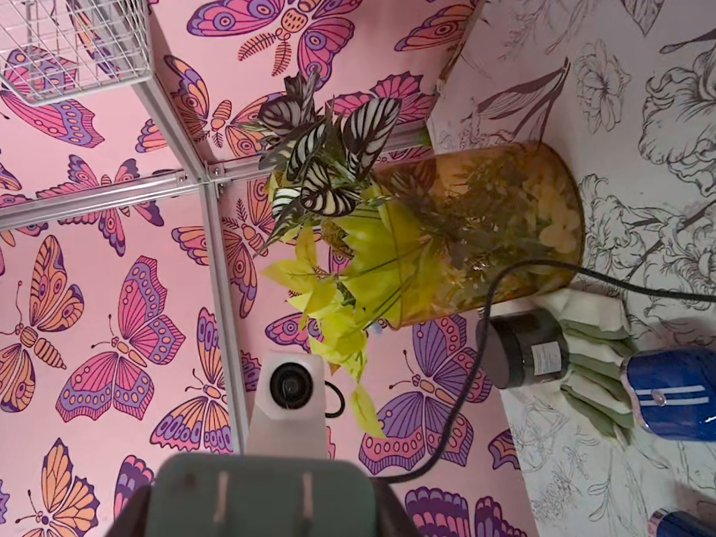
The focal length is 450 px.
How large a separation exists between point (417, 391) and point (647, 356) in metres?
0.45

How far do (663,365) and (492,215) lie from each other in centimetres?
15.9

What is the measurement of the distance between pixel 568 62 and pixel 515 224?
13.1 centimetres

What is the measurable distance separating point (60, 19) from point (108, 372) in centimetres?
54.7

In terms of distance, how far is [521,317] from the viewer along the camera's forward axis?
0.52 meters

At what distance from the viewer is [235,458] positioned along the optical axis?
0.291ft

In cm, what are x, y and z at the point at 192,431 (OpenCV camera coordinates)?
(-28.4, 26.0, 74.0)

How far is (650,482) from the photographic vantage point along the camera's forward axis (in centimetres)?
44.3

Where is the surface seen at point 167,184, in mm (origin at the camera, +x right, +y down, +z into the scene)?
(-351, -145, 778)

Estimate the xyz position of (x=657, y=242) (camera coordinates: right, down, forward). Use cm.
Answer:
(20.5, -1.8, 37.8)

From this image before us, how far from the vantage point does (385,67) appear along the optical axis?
0.67m

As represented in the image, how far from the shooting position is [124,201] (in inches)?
30.43

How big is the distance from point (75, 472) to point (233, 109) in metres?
0.63

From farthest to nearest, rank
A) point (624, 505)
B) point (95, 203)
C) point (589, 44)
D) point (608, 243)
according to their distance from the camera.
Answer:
point (95, 203) → point (624, 505) → point (608, 243) → point (589, 44)

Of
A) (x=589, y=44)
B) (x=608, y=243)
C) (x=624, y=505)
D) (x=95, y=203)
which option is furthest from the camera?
(x=95, y=203)

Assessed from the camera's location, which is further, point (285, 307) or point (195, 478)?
point (285, 307)

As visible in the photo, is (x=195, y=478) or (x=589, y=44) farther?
(x=589, y=44)

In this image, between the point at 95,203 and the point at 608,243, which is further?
the point at 95,203

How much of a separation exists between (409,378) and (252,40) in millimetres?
540

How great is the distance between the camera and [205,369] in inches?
29.87

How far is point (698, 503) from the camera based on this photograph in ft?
1.30

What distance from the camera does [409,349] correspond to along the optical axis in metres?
0.80

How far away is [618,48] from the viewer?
0.37 metres
